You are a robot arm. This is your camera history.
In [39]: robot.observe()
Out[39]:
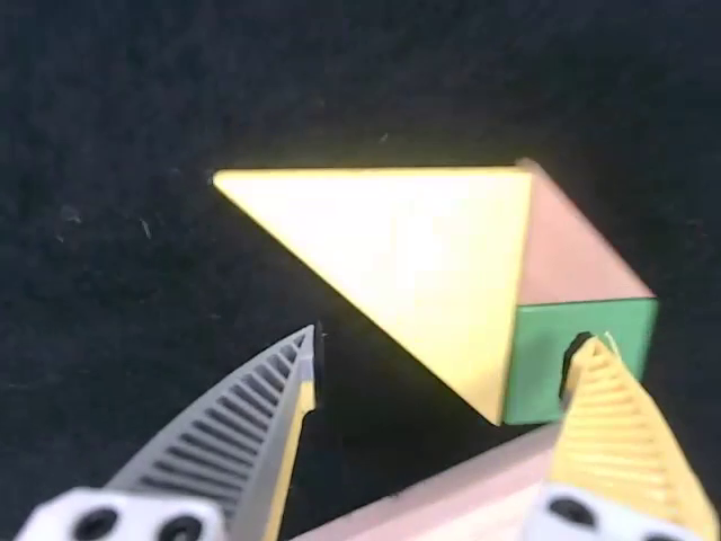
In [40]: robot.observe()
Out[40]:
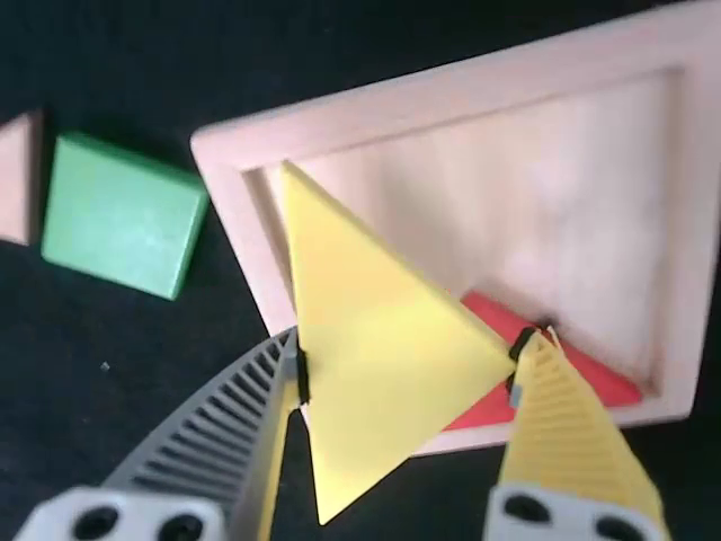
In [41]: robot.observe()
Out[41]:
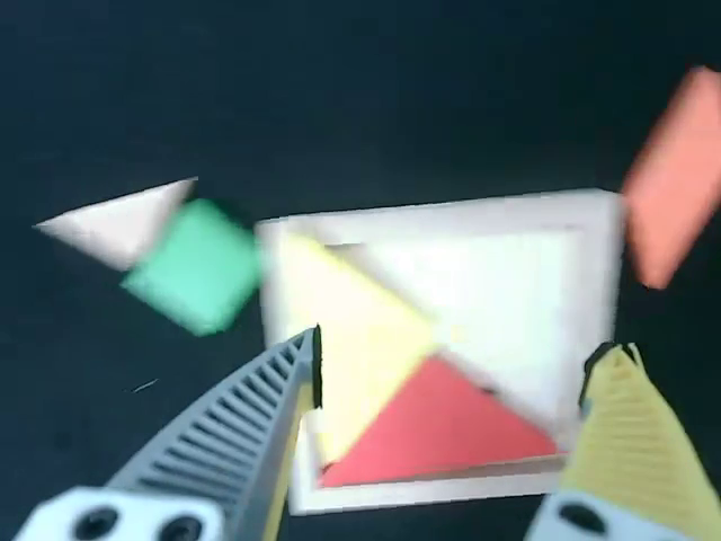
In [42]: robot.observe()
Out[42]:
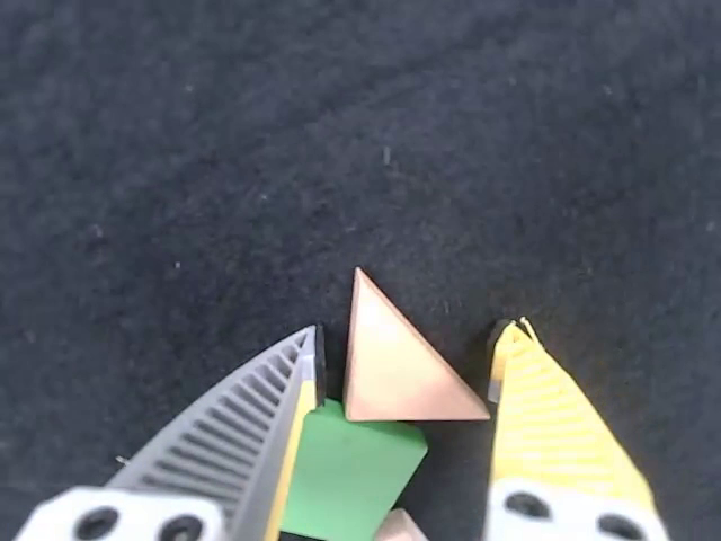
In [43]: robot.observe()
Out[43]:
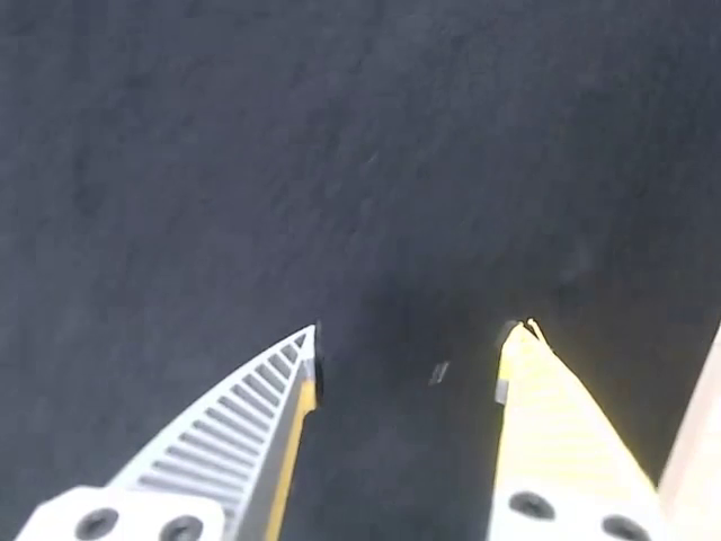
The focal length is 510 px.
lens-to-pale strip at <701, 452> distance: 16cm
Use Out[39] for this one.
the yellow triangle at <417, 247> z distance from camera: 14cm
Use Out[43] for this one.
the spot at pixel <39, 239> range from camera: 16cm
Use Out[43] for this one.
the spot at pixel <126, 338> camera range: 16cm
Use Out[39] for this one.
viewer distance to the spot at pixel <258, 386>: 11cm
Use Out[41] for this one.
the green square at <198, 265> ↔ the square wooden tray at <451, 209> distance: 10cm
